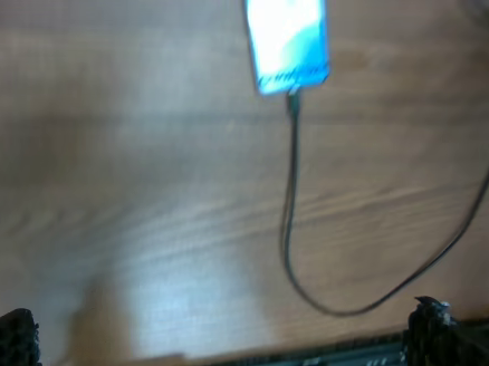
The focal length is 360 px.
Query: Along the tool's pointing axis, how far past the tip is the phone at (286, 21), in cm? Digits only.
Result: 31.8
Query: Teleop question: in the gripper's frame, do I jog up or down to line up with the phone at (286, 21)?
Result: up
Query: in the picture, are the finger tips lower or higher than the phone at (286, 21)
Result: Lower.
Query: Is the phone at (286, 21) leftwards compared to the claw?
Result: No.
